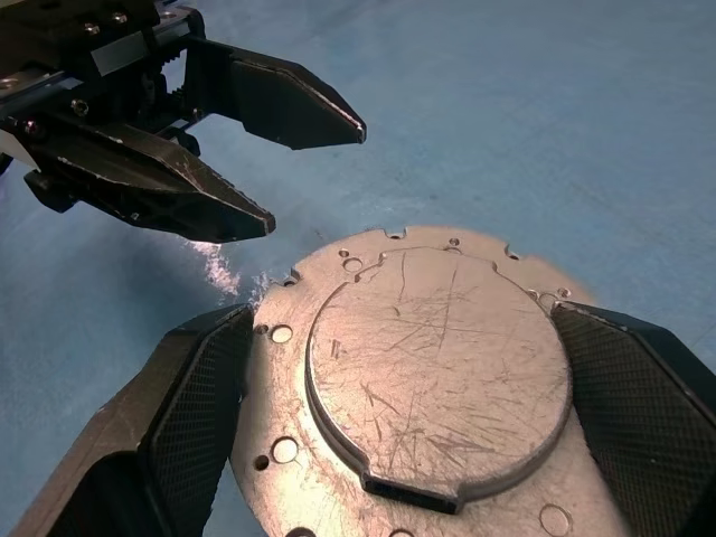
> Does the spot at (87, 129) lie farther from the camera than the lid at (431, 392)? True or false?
true
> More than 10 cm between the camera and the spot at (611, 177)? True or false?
true
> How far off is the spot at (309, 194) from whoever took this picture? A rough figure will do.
about 24 cm
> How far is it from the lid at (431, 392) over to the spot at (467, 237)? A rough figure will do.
about 5 cm
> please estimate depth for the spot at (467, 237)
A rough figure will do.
about 12 cm
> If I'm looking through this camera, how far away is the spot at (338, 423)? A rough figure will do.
about 8 cm
